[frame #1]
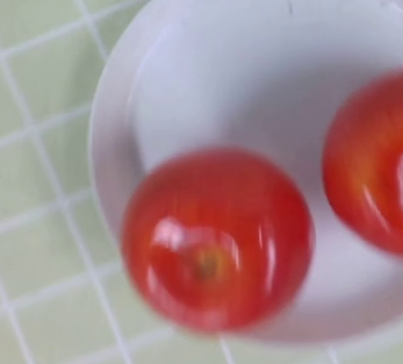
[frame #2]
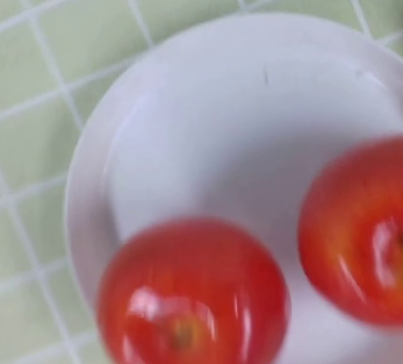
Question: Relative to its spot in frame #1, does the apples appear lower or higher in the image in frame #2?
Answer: lower

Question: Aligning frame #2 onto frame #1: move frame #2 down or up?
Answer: up

